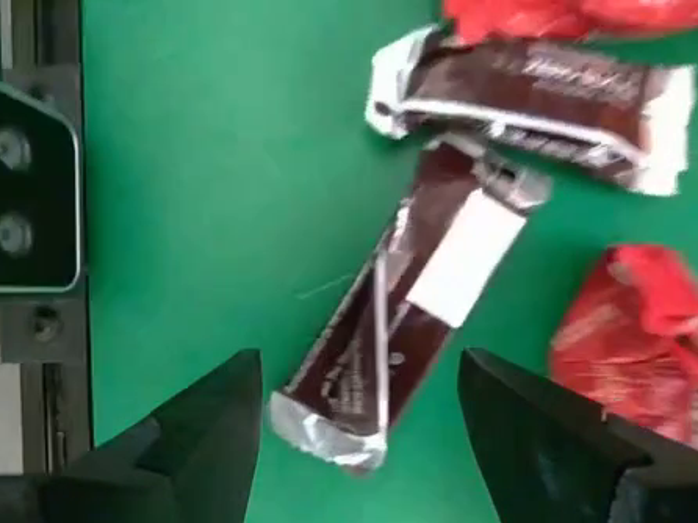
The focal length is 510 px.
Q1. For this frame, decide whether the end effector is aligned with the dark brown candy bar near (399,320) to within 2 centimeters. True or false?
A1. true

